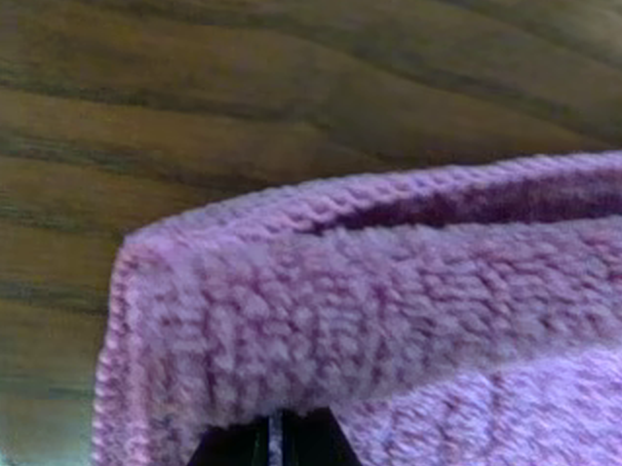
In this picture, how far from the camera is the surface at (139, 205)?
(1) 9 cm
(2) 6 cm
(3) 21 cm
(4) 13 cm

1

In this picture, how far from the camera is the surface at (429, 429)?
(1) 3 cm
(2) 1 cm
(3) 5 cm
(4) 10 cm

4

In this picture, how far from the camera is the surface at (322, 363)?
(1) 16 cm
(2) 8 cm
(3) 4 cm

2

